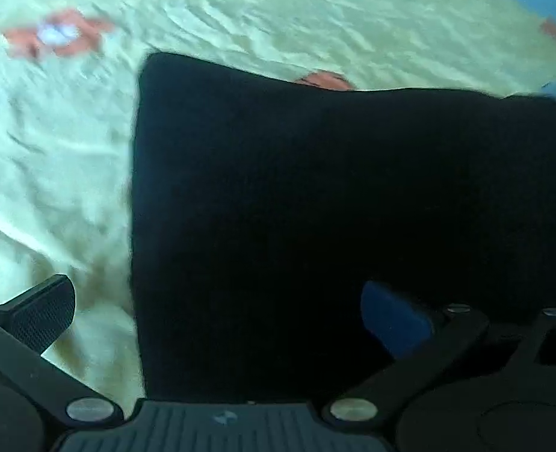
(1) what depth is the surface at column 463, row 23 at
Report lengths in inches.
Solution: Depth: 16.3in.
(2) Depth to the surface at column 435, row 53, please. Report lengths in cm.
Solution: Depth: 34.3cm.
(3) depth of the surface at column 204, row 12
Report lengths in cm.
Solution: It's about 34.0cm away.
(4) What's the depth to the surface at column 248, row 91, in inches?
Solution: About 8.3in.
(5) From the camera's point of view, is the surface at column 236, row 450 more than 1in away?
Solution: yes
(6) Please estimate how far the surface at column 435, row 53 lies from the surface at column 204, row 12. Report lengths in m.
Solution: Straight line: 0.198m.
